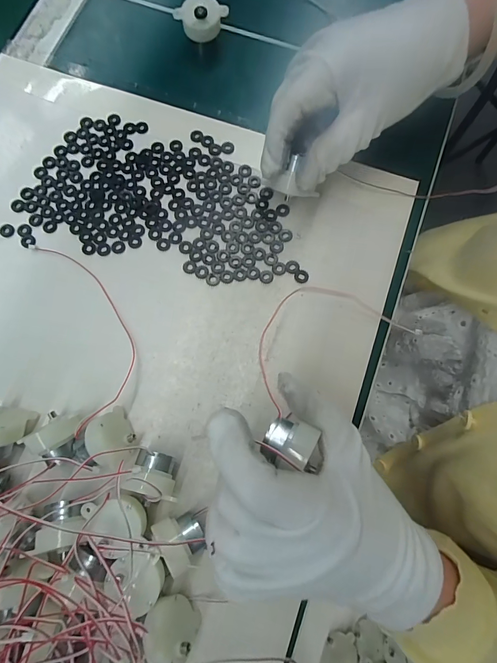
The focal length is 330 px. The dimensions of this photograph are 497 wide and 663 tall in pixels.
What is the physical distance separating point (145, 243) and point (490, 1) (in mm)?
268

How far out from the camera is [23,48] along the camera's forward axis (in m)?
0.295

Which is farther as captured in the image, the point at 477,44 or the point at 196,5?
the point at 196,5

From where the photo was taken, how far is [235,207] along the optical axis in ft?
0.875

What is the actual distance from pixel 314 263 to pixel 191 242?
0.097 metres

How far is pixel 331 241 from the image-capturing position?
0.263 m

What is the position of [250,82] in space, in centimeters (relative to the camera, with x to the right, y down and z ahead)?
(0.1, -22.2, 30.3)

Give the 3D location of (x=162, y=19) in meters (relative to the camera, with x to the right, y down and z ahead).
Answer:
(-0.081, -0.288, 0.313)

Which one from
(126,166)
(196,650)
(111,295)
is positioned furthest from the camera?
(126,166)

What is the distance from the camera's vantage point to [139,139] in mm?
279

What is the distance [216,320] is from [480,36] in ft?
0.839

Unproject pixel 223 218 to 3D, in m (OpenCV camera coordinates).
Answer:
(-0.021, -0.089, 0.264)

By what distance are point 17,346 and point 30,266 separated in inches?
2.47

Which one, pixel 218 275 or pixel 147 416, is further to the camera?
pixel 218 275

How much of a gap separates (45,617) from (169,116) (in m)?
0.360

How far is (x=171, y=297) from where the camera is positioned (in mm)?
249

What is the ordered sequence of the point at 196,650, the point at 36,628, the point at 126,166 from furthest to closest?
the point at 126,166 > the point at 196,650 > the point at 36,628

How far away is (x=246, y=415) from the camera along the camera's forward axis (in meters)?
0.227

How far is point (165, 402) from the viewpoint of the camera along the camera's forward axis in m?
0.229

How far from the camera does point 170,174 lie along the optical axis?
27.2cm

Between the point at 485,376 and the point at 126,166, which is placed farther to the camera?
the point at 126,166

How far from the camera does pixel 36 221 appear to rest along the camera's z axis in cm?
25.6

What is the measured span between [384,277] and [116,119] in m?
0.256
